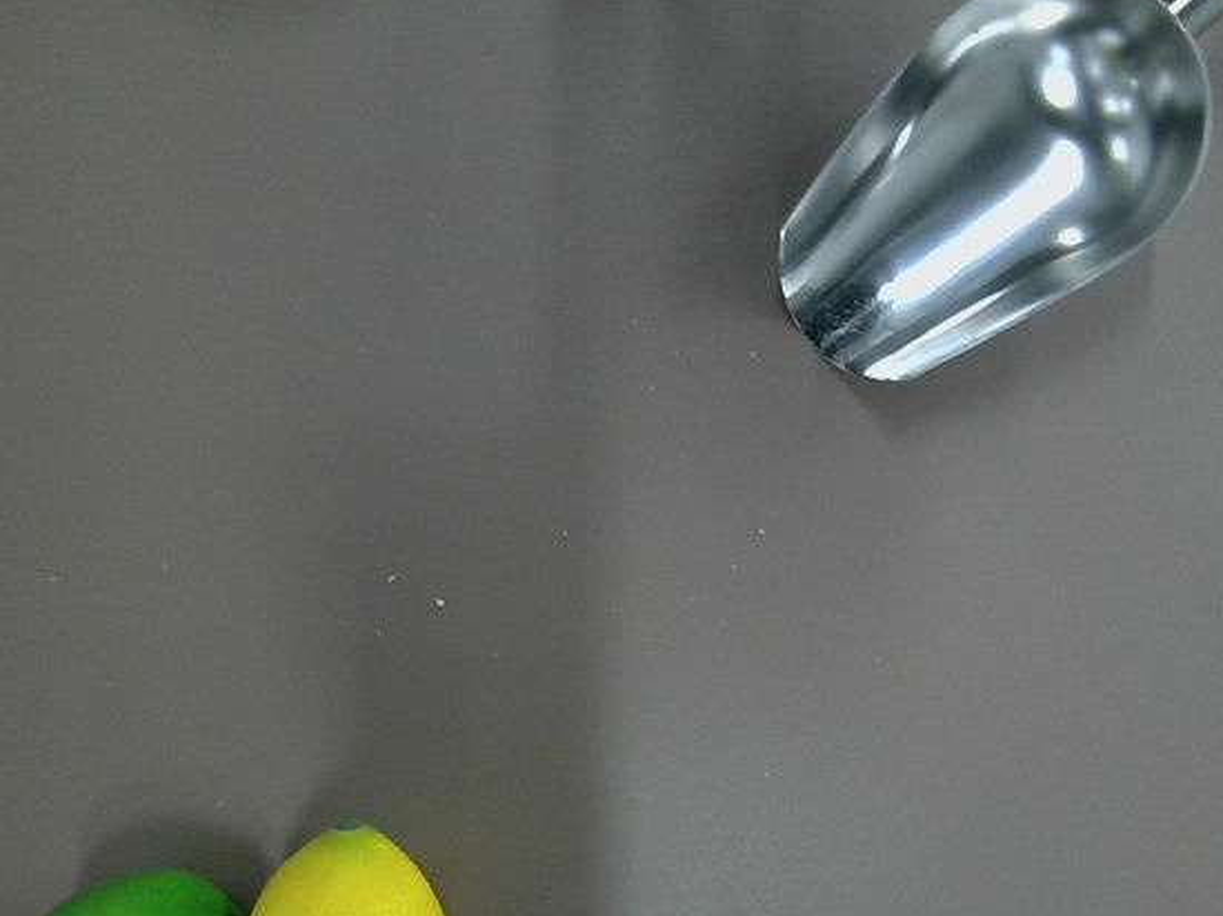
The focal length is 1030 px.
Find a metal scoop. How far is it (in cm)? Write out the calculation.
Location: (1030, 150)
Edges: (916, 56), (1136, 248)
Size in the image = √((1136 - 916)² + (248 - 56)²) = 292 px
Real size ≈ 9.4 cm
Distance from the camera = focal length · real size / size in the image = 1030 · 9.4 / 292 = 33.2 cm
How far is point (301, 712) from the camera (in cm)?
37.1
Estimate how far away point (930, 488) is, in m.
0.368
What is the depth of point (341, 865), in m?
0.327
